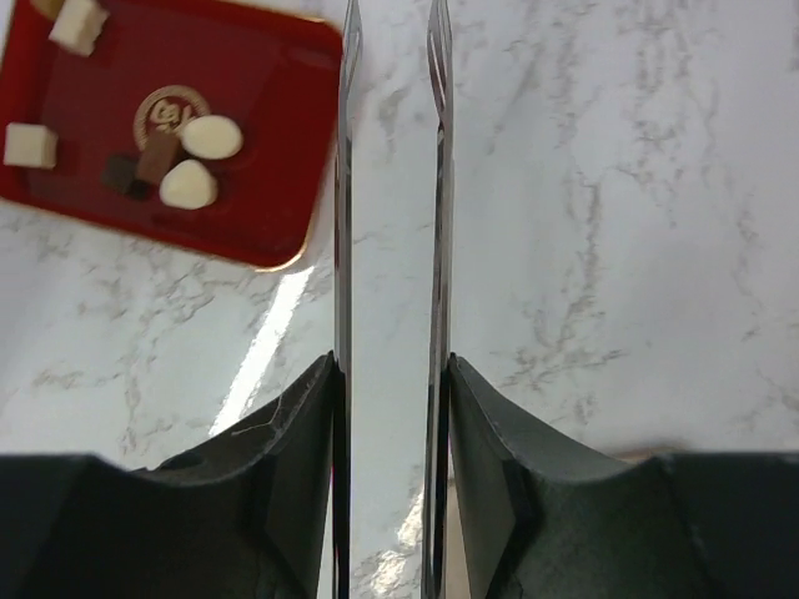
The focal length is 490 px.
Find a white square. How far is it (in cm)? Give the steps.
Pixel: (31, 144)
Opposite edges: (29, 166), (32, 125)
Size in the image = √((32 − 29)² + (166 − 125)²) = 41 px
Actual size ≈ 2.8 cm
Depth = focal length × actual size ÷ size in the image = 490 × 2.8 ÷ 41 = 33.5 cm
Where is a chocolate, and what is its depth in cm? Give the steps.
Pixel: (162, 150)
Opposite edges: (149, 182), (169, 132)
Size in the image = √((169 − 149)² + (182 − 132)²) = 54 px
Actual size ≈ 3.6 cm
Depth = focal length × actual size ÷ size in the image = 490 × 3.6 ÷ 54 = 32.7 cm
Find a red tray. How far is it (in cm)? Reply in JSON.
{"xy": [170, 61], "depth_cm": 33.8}
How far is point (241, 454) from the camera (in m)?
0.078
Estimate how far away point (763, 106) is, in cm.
30.8
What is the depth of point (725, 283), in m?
0.311
